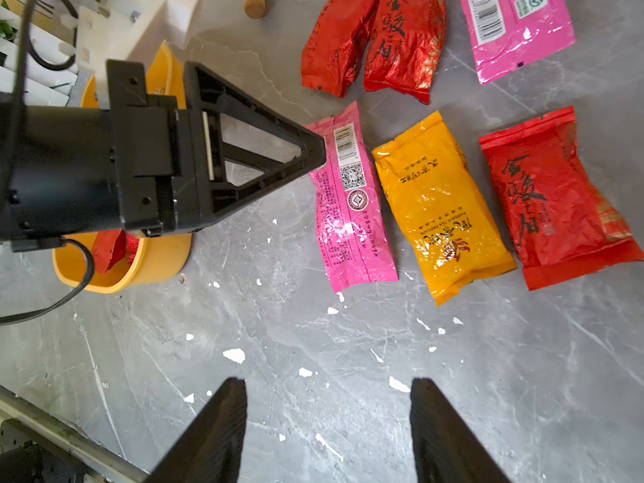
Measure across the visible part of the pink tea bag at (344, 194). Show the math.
Physical span ≈ 12.9 cm
Opposite edges: (329, 117), (362, 282)
Span in the image = sqrt((362 - 329)^2 + (282 - 117)^2) = 168 px
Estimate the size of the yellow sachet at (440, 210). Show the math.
Physical span ≈ 10.5 cm
Opposite edges: (403, 133), (474, 280)
Span in the image = sqrt((474 - 403)^2 + (280 - 133)^2) = 163 px
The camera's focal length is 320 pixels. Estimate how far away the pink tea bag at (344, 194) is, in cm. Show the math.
Depth = focal length * physical span / span in the image = 320 * 12.9 / 168 = 24.6 cm
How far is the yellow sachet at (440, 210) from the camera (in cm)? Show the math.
Depth = focal length * physical span / span in the image = 320 * 10.5 / 163 = 20.6 cm
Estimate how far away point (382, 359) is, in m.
0.241
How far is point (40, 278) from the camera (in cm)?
48.9
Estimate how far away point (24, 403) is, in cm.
44.9
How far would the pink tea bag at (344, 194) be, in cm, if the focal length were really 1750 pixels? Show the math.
Depth = focal length * physical span / span in the image = 1750 * 12.9 / 168 = 134.4 cm
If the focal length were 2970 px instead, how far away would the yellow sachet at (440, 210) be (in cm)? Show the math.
Depth = focal length * physical span / span in the image = 2970 * 10.5 / 163 = 191.3 cm
